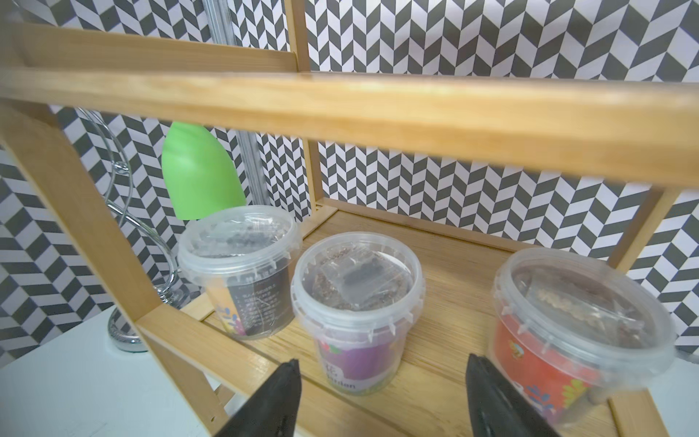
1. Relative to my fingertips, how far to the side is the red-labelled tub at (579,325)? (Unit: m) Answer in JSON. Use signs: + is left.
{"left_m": -0.092}
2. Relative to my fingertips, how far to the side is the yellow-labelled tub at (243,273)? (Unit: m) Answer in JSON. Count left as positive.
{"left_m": 0.070}
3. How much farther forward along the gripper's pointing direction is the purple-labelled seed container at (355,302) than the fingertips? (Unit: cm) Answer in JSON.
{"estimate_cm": 2.8}
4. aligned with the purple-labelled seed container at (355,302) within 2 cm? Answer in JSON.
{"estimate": true}
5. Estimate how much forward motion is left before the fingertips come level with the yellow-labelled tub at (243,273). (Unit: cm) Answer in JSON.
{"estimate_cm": 4.6}
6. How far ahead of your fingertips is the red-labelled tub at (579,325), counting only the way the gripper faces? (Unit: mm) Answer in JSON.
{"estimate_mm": 17}
